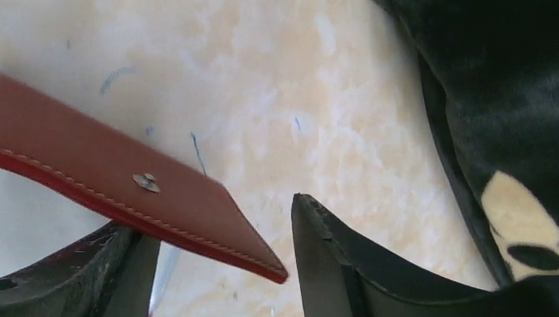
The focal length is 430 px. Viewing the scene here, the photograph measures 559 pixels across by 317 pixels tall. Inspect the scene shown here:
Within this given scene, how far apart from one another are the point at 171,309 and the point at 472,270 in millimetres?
299

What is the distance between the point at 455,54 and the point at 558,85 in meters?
0.053

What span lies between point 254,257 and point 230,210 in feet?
0.151

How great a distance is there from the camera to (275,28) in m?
0.232

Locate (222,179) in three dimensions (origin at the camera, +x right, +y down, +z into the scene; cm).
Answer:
(-2.9, 1.1, 22.0)

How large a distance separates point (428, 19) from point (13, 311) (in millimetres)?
259

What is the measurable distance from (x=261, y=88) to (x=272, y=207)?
66 millimetres

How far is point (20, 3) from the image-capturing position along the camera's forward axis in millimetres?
152

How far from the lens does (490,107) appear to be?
0.267 meters

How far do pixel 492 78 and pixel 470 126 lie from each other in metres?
0.041

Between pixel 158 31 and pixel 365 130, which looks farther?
pixel 365 130

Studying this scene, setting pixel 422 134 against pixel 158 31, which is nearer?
pixel 158 31

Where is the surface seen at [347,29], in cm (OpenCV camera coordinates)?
(4.1, -8.0, 26.9)

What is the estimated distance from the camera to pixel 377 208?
0.305 meters

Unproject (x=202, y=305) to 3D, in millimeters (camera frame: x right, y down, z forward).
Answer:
(-39, 74, 218)

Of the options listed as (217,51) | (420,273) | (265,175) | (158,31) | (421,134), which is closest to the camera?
(420,273)

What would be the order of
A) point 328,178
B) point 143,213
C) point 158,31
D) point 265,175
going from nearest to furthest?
point 143,213
point 158,31
point 265,175
point 328,178

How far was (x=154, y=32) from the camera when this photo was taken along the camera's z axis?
7.39 inches

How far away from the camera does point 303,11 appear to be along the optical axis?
24.4cm

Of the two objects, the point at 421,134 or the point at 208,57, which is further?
the point at 421,134

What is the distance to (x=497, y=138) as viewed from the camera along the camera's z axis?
28.2 centimetres

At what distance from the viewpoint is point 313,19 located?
25.0 centimetres

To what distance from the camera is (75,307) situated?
2.59 inches
